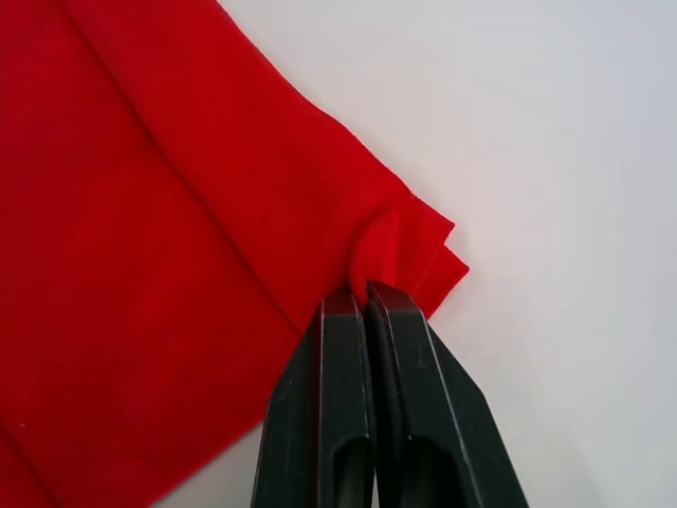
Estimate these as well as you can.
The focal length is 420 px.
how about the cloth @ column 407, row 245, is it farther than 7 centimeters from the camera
Yes
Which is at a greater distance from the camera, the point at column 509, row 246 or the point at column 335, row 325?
The point at column 509, row 246 is farther.
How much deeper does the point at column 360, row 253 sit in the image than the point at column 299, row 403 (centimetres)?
Around 3.9 centimeters, I think.
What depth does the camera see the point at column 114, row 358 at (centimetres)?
The camera is 10.5 centimeters from the point at column 114, row 358.
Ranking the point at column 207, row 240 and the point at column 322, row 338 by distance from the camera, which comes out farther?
It would be the point at column 207, row 240.
